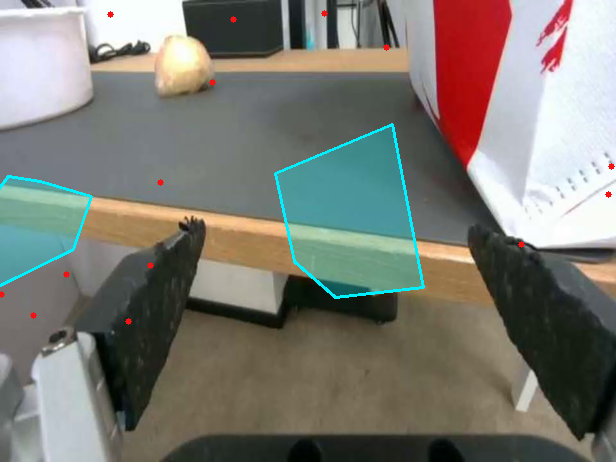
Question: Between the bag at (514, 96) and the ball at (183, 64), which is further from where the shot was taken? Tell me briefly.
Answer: The ball, by depth.

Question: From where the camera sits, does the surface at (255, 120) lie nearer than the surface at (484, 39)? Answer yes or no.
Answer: No.

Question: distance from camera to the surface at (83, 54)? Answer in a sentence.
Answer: The surface at (83, 54) sits about 426mm away.

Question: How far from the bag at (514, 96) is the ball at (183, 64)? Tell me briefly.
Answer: Just about 424mm.

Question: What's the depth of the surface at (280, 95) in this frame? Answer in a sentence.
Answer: Its depth is about 449mm.

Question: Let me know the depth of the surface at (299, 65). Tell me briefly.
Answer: 619mm, roughly.

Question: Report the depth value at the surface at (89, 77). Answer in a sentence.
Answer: I'd estimate 448mm.

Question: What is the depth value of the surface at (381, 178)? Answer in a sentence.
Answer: It's about 257mm away.

